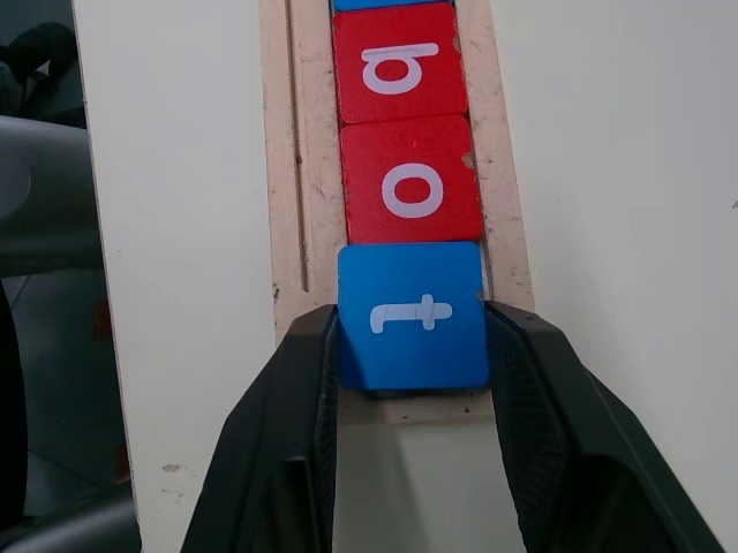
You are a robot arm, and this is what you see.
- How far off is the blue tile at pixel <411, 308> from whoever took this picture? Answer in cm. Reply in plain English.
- The z-distance from the camera to the blue tile at pixel <411, 308> is 9.3 cm.
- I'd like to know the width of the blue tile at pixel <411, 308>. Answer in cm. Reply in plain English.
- A gripper closing on the blue tile at pixel <411, 308> needs an opening of about 2.9 cm.
